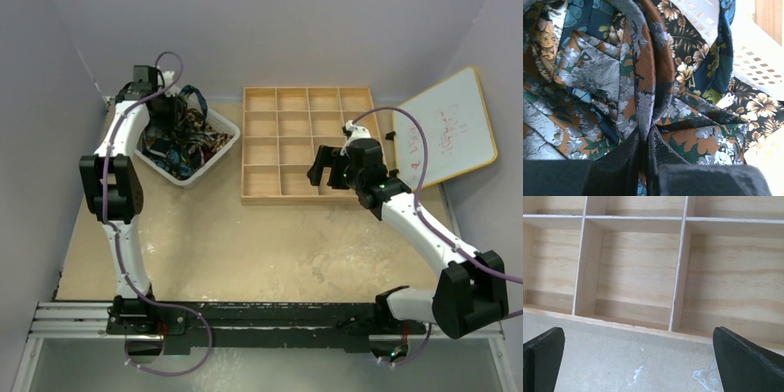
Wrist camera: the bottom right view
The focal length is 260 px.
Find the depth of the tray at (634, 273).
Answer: Approx. 305 mm.
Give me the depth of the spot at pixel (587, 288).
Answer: Approx. 292 mm.
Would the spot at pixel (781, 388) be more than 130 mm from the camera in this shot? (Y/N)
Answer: N.
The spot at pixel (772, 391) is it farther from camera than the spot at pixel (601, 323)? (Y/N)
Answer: N.
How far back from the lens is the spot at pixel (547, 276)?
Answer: Approx. 338 mm.
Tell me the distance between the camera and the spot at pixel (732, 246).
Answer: Approx. 275 mm.
